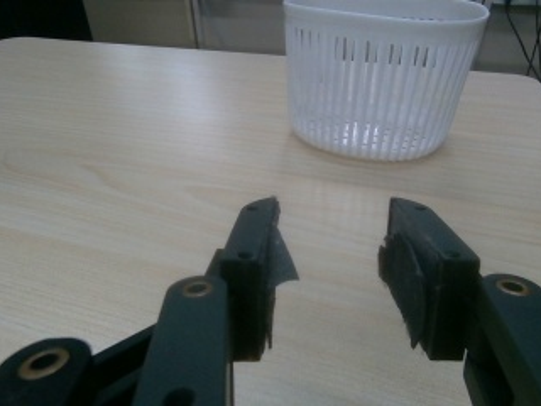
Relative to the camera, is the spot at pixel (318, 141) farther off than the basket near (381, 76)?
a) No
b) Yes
b)
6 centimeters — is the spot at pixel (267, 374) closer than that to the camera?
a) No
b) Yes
a)
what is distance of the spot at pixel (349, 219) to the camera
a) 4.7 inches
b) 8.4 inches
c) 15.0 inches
b)
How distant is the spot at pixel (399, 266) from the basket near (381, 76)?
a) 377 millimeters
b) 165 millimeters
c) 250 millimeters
b)
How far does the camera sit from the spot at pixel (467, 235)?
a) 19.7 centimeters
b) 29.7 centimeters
a)
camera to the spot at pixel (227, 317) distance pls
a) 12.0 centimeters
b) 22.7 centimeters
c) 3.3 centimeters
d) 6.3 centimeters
d)
